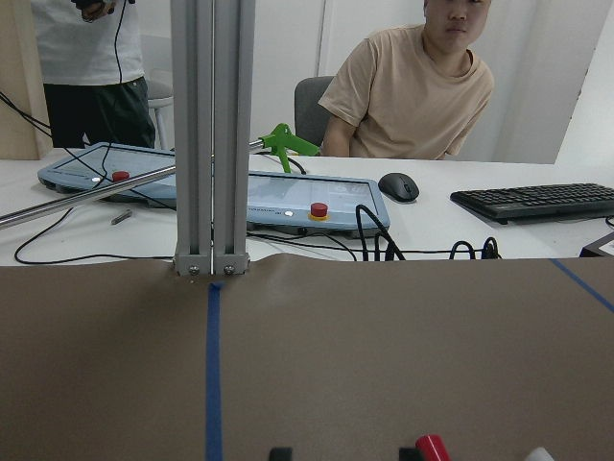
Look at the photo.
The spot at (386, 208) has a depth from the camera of 81.5 centimeters.
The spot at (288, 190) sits 85.4 centimeters from the camera.
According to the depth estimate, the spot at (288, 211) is 76.3 centimeters from the camera.
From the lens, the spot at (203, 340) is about 35.1 centimeters away.
